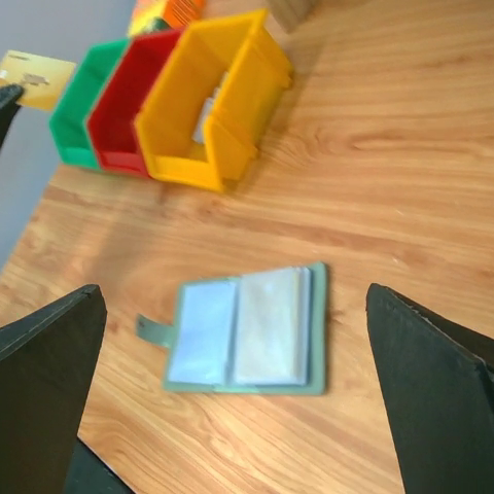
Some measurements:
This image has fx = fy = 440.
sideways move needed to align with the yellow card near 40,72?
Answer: 18.9 centimeters left
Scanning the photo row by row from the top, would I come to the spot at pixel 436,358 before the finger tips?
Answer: no
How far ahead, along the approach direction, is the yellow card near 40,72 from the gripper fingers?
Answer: around 31.9 centimeters
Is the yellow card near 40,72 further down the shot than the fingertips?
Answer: no
